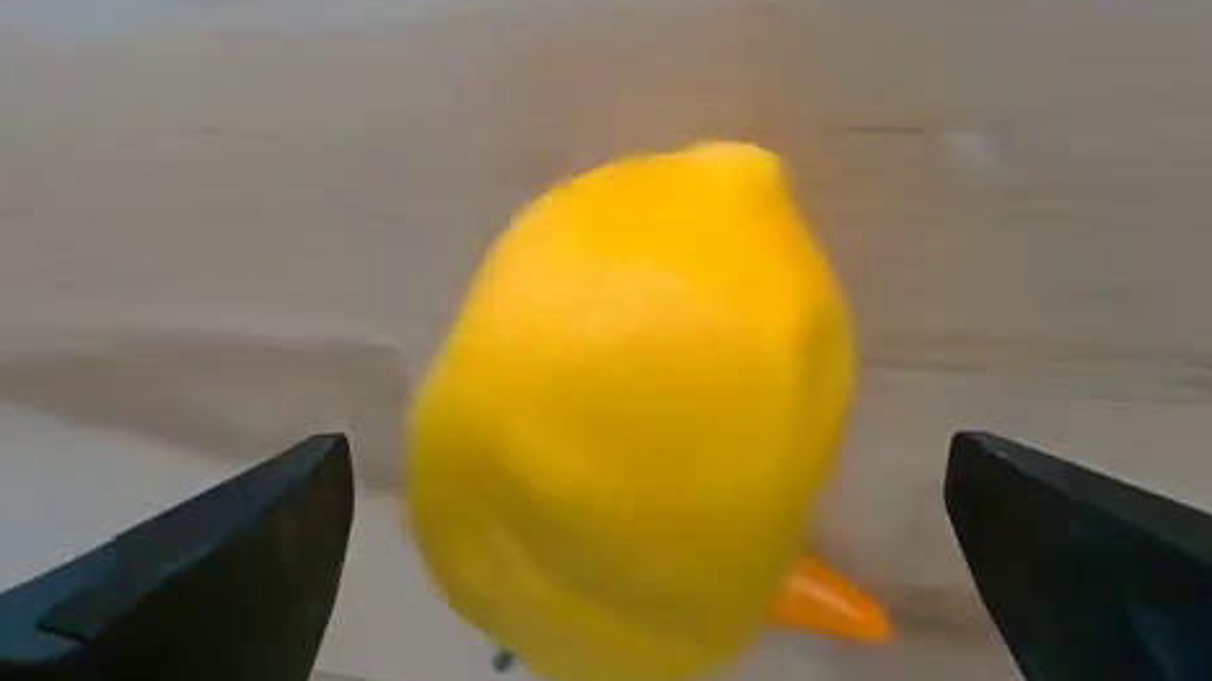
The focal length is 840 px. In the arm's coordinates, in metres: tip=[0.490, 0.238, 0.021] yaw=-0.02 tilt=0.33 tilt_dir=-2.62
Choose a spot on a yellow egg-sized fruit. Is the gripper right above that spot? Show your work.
Yellow egg-sized fruit: at (635, 418)
Where the gripper would land: (669, 470)
Offset right in the image ≈ 0.000 m
Offset up in the image ≈ 0.024 m
Image right, in the arm's axes = (cos(yaw), sin(yaw)) = (cos(-0.02), sin(-0.02)) = (1.000, -0.020)
Image up, in the arm's axes = (-sin(yaw), cos(yaw)) = (0.020, 1.000)
Move = offset right · image right + offset up · image up = 0.000 · (1.000, -0.020) + 0.024 · (0.020, 1.000) = (0.000, 0.024) m
Target = tip + move = (0.490, 0.238) + (0.000, 0.024) = (0.490, 0.262) m
Length of the move = √(0.000² + 0.024²) = 0.024 m
Lined up (within 0.02 m)? 0.024 ≥ 0.02, so no
